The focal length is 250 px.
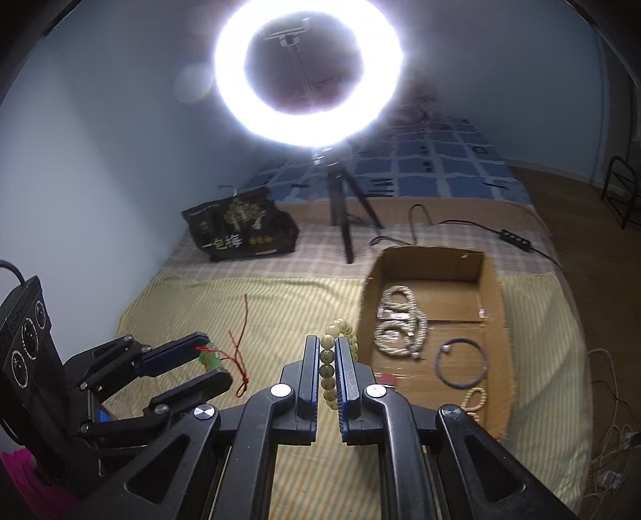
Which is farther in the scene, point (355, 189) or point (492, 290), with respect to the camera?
point (355, 189)

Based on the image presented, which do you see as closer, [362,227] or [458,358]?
[458,358]

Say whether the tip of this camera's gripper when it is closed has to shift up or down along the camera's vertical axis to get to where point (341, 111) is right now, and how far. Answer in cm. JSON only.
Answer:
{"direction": "up", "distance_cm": 27.5}

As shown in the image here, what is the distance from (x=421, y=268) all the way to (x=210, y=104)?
91.3 cm

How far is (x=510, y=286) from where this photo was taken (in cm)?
30.8

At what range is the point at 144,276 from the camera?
22.69 inches

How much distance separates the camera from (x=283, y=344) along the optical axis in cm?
36.0

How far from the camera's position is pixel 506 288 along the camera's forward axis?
0.309 m

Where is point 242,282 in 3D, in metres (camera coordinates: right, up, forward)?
(-0.159, -0.008, 0.477)

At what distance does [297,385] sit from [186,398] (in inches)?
3.09

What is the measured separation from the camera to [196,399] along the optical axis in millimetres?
113

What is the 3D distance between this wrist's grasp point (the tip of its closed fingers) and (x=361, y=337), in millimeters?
167

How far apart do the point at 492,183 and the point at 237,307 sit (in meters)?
0.723

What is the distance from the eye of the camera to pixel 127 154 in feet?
1.494

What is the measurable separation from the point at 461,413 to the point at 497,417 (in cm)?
20.9

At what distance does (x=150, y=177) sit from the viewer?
21.53 inches

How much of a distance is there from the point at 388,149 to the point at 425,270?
2.244 ft

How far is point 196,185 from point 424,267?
749mm

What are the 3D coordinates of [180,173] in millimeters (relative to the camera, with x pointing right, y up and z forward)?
(-454, 336, 648)

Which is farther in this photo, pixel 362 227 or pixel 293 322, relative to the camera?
pixel 362 227

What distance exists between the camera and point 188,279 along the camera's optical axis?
534 millimetres

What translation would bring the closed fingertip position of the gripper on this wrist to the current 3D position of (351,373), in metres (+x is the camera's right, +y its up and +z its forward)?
(0.010, -0.001, -0.038)

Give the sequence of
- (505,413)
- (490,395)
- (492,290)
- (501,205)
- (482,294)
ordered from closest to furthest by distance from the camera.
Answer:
(505,413) → (490,395) → (492,290) → (482,294) → (501,205)

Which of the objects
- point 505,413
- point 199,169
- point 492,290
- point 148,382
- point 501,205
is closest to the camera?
point 505,413

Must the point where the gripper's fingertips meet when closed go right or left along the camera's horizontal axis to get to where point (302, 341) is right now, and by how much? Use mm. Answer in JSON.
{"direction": "left", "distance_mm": 30}

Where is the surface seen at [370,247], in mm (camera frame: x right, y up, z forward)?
(92, 59, 462)

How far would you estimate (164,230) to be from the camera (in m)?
0.625
